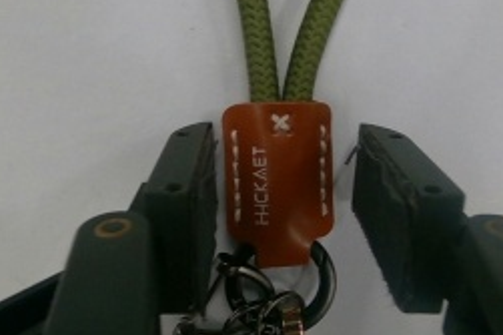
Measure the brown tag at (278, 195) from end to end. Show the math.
Actual size: about 3.5 cm
Opposite edges: (275, 102), (282, 266)
Size in the image = sqrt((282 - 275)^2 + (266 - 102)^2) = 164 px
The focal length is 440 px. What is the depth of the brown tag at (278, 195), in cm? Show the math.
Distance from the camera = focal length * actual size / size in the image = 440 * 3.5 / 164 = 9.4 cm
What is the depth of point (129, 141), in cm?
10.6
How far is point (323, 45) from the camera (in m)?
0.102
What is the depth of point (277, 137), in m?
0.089
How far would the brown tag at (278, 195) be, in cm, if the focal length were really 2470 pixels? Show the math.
Distance from the camera = focal length * actual size / size in the image = 2470 * 3.5 / 164 = 52.7 cm
